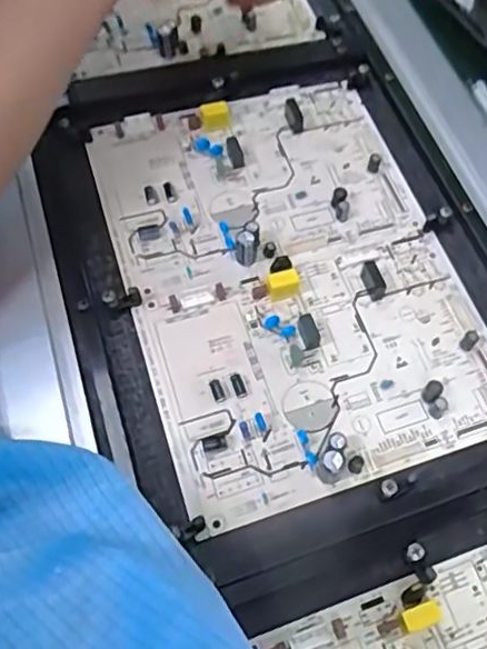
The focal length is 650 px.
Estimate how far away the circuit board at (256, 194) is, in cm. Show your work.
Edges: (107, 226), (387, 149)
Actual span ≈ 19.5 cm
Span in pixels = √((387 - 107)² + (226 - 149)²) = 290 px
Depth = focal length × actual span / span in pixels = 650 × 19.5 / 290 = 43.7 cm
